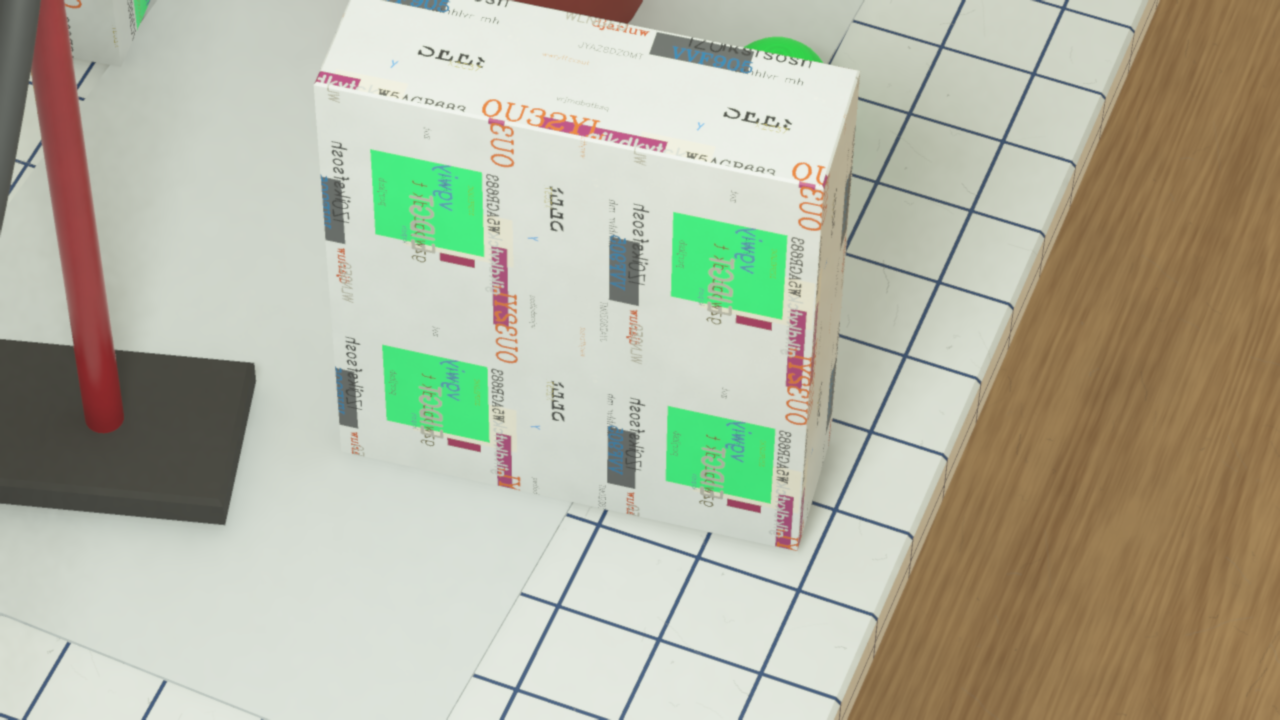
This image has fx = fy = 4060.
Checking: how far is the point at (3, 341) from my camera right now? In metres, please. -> 1.49 m, roughly.
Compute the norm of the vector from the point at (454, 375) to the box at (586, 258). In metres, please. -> Straight line: 0.09 m.
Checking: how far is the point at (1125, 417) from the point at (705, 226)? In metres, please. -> It comes to 1.10 m.
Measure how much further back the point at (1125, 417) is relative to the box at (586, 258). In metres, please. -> Approximately 1.04 m.
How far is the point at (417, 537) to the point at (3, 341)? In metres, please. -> They're about 0.17 m apart.
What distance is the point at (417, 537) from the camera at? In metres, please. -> It's about 1.46 m away.
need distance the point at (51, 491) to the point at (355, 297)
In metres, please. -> I get 0.14 m.
